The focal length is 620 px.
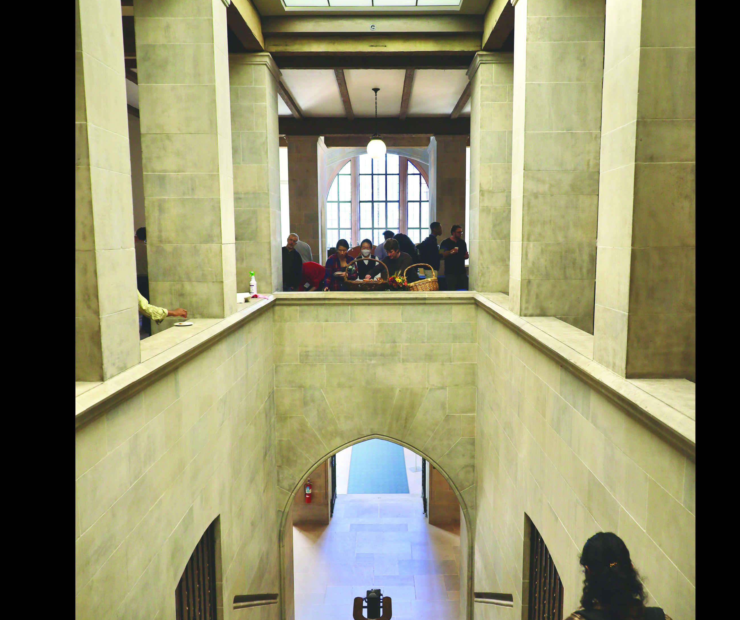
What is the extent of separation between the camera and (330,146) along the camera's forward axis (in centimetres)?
1527

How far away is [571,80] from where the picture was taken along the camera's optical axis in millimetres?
5731

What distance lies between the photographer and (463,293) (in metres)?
7.92

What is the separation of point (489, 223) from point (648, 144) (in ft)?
16.3

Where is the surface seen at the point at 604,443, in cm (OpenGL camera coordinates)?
(130, -74, -343)

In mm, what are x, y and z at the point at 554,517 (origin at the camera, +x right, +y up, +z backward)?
(1305, -1470, -4379)

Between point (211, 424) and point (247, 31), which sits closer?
point (211, 424)

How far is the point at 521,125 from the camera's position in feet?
19.0

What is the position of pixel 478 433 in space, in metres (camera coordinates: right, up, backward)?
(1.37, -1.56, -7.83)

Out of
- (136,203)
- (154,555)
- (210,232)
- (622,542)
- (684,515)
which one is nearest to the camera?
(684,515)

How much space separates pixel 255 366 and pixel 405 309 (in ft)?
6.87

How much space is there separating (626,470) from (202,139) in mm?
4348

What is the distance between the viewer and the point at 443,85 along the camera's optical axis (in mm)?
10622

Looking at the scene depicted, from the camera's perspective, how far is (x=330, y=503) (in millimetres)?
12914

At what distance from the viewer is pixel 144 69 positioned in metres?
5.55

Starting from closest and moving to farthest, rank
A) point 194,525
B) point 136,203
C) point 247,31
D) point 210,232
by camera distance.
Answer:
point 194,525, point 210,232, point 247,31, point 136,203

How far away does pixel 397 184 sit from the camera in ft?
78.7

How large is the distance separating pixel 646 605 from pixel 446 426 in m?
5.48

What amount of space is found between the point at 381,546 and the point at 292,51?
8.73 m

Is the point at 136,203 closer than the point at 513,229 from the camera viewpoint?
No

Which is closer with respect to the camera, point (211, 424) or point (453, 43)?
point (211, 424)

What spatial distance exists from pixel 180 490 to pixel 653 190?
11.4ft

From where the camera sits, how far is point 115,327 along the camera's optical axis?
3.32 metres
